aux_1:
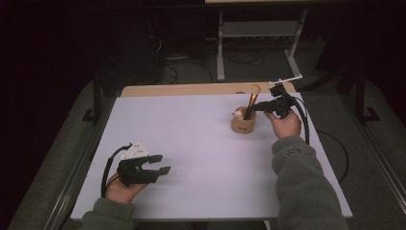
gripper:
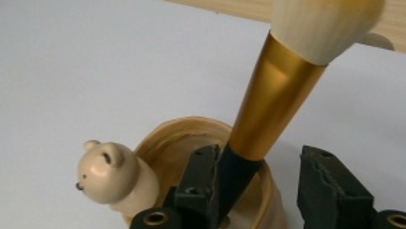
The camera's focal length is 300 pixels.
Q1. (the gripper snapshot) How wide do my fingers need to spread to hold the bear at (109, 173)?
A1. Edge to edge, the bear at (109, 173) spans 2.5 cm.

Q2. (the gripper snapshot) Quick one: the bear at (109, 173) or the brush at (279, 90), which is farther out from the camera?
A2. Given the brush at (279, 90) and the bear at (109, 173), the farther one from the lens is the bear.

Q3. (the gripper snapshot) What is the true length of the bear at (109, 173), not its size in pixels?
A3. Measured end to end, the bear at (109, 173) is approximately 3.9 cm.

